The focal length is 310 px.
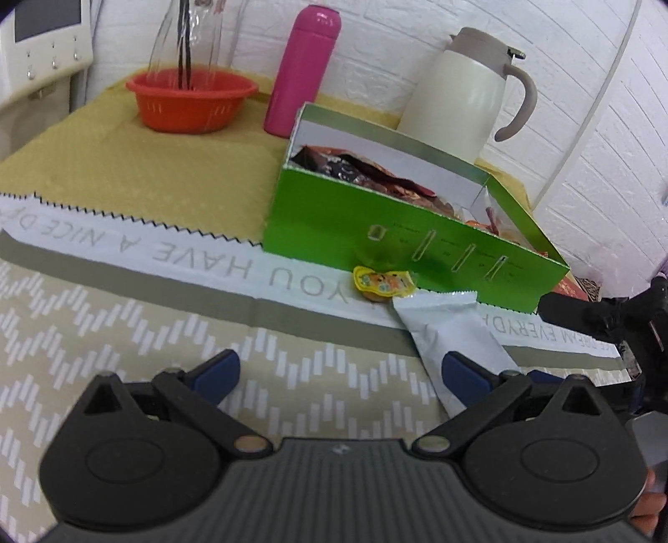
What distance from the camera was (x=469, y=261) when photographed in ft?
0.752

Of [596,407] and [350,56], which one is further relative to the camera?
[350,56]

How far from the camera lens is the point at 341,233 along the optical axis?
0.680 feet

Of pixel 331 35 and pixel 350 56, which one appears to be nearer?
pixel 331 35

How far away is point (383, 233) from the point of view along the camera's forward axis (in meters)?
0.209

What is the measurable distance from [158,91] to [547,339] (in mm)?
487

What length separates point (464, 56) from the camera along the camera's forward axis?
0.313 m

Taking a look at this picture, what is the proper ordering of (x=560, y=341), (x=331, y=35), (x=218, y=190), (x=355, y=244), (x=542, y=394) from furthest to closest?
(x=331, y=35) → (x=560, y=341) → (x=218, y=190) → (x=355, y=244) → (x=542, y=394)

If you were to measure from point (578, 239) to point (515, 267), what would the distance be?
2.084ft

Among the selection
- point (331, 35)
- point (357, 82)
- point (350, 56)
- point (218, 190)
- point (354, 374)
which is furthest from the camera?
point (357, 82)

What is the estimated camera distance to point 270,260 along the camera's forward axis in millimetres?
212

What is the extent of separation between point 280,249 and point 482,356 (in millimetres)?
152

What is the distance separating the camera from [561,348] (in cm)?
26.5

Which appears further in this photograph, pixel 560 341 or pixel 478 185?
pixel 478 185

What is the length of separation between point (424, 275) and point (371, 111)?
341 mm

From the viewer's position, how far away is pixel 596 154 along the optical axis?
48.3 cm

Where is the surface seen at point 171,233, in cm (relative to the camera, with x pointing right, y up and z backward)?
(-12.3, 3.1, -19.6)

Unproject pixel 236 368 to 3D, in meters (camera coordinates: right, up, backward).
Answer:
(-0.048, -0.041, -0.130)

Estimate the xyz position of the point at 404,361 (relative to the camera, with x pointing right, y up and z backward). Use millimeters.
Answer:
(38, -53, -189)

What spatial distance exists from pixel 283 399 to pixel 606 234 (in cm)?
92.7

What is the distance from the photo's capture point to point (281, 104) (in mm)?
363

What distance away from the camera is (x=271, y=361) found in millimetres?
159

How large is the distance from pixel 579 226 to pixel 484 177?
0.465 metres
